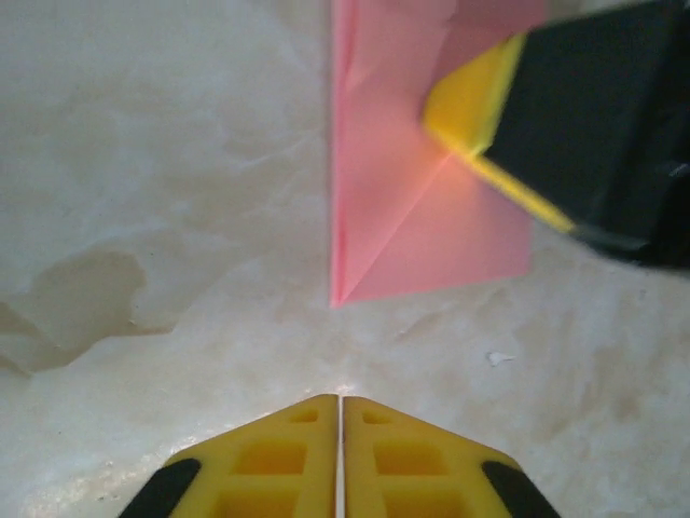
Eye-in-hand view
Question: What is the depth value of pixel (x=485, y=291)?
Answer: 17.7cm.

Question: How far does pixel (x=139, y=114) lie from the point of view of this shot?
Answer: 11.0cm.

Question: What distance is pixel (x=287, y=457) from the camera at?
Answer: 7.2cm.

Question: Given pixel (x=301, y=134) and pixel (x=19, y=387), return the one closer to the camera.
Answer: Pixel (x=19, y=387).

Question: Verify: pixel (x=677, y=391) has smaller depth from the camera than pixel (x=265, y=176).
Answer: No.

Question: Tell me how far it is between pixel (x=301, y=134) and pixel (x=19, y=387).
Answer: 10.2cm.

